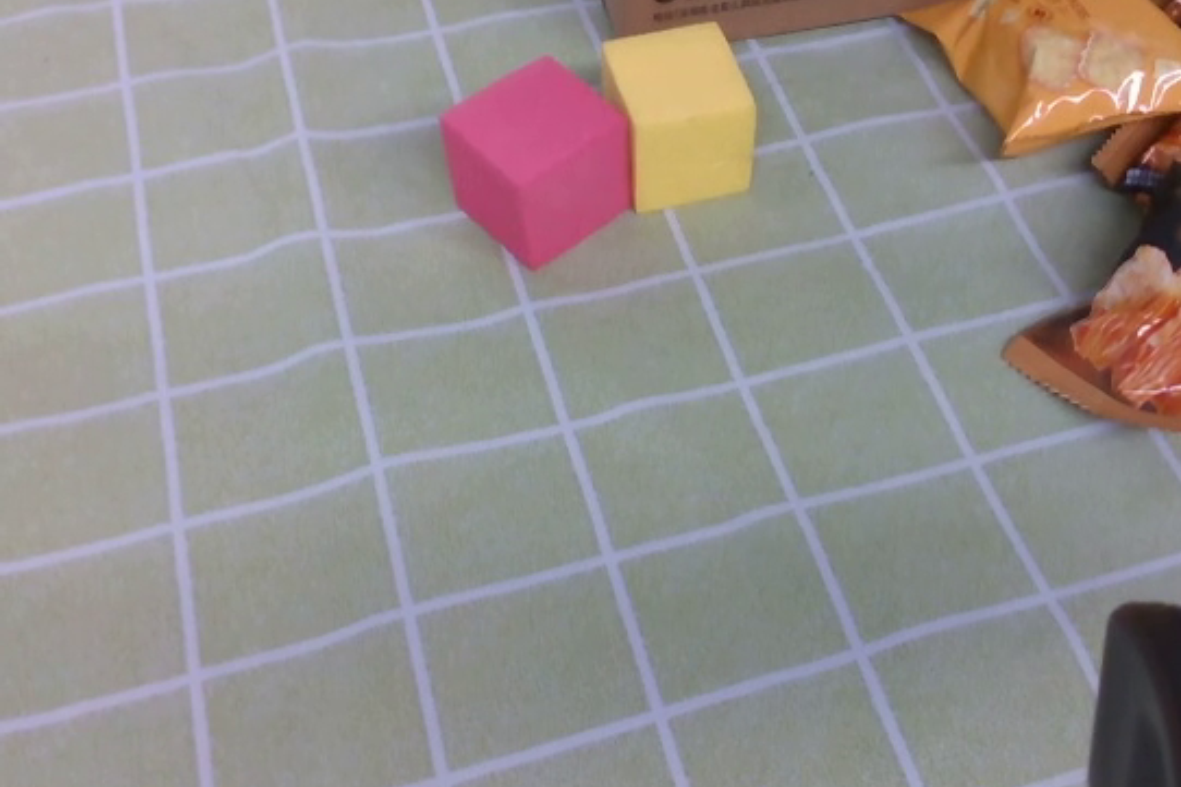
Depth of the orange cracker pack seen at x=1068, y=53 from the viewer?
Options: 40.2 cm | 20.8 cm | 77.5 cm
40.2 cm
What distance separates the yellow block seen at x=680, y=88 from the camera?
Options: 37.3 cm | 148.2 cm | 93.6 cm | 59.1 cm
37.3 cm
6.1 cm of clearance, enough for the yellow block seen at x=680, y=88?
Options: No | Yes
Yes
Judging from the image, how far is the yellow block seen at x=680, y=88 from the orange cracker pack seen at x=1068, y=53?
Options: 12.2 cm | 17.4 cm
12.2 cm
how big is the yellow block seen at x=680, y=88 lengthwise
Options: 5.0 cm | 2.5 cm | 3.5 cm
5.0 cm
